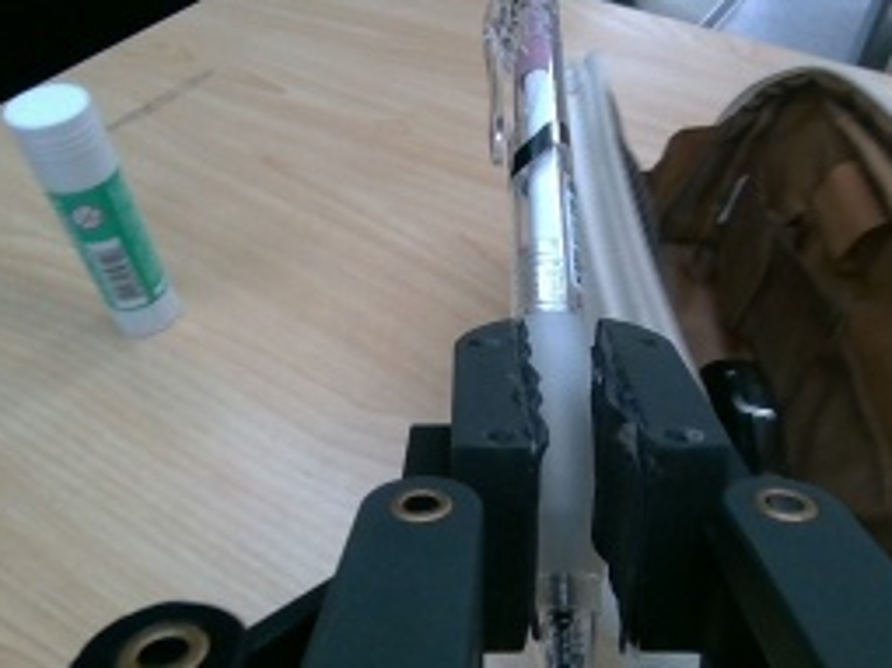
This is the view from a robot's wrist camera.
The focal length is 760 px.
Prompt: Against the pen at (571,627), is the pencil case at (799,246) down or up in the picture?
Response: up

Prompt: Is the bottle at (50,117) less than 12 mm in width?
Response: no

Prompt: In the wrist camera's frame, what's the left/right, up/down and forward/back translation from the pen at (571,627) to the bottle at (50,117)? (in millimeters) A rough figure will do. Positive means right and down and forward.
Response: [-146, -102, 147]

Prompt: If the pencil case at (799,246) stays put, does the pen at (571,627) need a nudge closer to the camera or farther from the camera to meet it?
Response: farther

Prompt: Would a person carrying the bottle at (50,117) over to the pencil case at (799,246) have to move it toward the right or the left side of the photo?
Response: right

